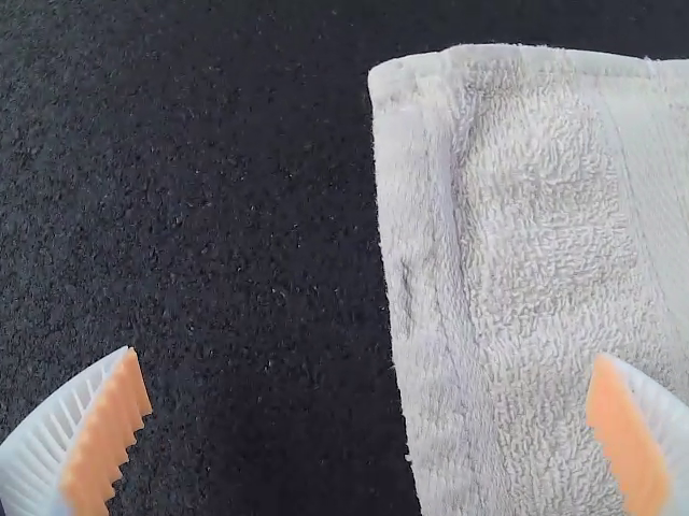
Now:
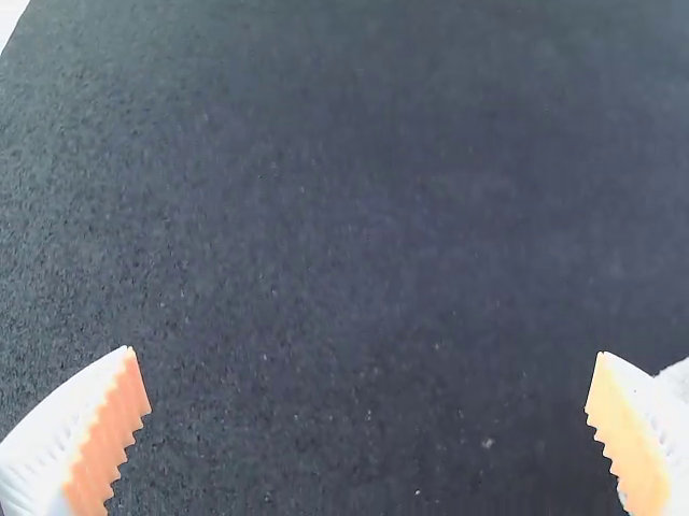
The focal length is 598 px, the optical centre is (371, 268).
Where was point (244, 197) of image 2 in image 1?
[74, 303]
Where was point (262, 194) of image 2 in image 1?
[101, 292]
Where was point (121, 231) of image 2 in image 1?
out of view
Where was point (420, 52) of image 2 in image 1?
out of view
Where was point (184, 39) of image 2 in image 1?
out of view
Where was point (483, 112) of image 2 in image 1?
[527, 29]
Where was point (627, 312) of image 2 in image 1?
out of view
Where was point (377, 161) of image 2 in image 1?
[320, 176]
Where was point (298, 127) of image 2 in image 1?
[164, 118]
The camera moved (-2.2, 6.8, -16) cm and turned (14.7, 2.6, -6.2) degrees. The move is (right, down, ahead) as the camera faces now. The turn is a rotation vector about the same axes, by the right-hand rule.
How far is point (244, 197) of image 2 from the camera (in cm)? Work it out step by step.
In image 1: (74, 303)
Lens distortion: too large to triangulate
Depth by eye ≈ 28.4 cm
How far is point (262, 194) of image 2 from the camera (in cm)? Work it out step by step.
In image 1: (101, 292)
Lens distortion: too large to triangulate
Depth by eye ≈ 28.6 cm
